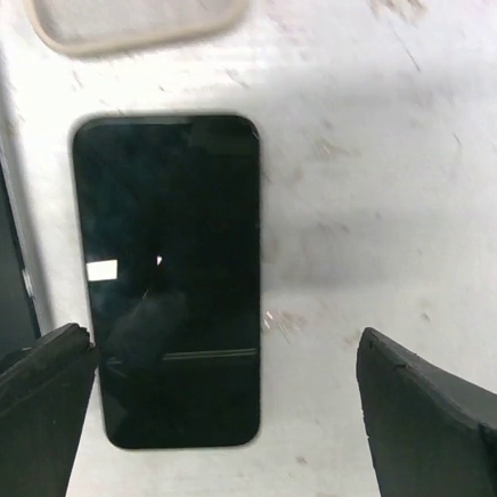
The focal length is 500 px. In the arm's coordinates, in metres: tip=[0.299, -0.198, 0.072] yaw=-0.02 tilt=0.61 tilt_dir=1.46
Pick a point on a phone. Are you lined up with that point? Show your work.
Phone: pixel (168, 170)
Spot straight below the gripper: (218, 280)
Error right in the picture ≈ -0.019 m
Error up in the picture ≈ 0.046 m
Picture right, in the arm's axes = (cos(yaw), sin(yaw)) = (cos(-0.02), sin(-0.02)) = (1.000, -0.020)
Picture up, in the arm's axes = (-sin(yaw), cos(yaw)) = (0.020, 1.000)
Move = error right * picture right + error up * picture up = -0.019 * (1.000, -0.020) + 0.046 * (0.020, 1.000) = (-0.018, 0.046) m
Target = tip + move = (0.299, -0.198) + (-0.018, 0.046) = (0.281, -0.152) m
Length of the move = sqrt((-0.018)^2 + 0.046^2) = 0.049 m
Lined up (within 0.02 m)? 0.049 >= 0.02, so no
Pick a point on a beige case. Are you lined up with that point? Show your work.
Beige case: pixel (84, 27)
Spot straight below the gripper: (218, 280)
Error right in the picture ≈ -0.048 m
Error up in the picture ≈ 0.096 m
Picture right, in the arm's axes = (cos(yaw), sin(yaw)) = (cos(-0.02), sin(-0.02)) = (1.000, -0.020)
Picture up, in the arm's axes = (-sin(yaw), cos(yaw)) = (0.020, 1.000)
Move = error right * picture right + error up * picture up = -0.048 * (1.000, -0.020) + 0.096 * (0.020, 1.000) = (-0.046, 0.097) m
Target = tip + move = (0.299, -0.198) + (-0.046, 0.097) = (0.253, -0.101) m
Length of the move = sqrt((-0.046)^2 + 0.097^2) = 0.107 m
Lined up (within 0.02 m)? 0.107 >= 0.02, so no
